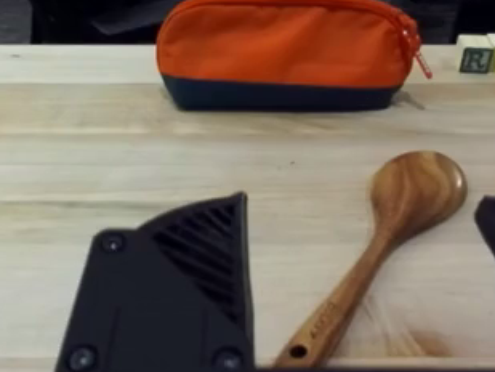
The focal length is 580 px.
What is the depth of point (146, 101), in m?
0.56
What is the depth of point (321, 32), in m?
0.52
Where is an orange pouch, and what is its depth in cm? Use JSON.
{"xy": [292, 50], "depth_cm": 52.2}
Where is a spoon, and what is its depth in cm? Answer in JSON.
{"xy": [420, 188], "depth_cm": 42.6}
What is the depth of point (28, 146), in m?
0.50
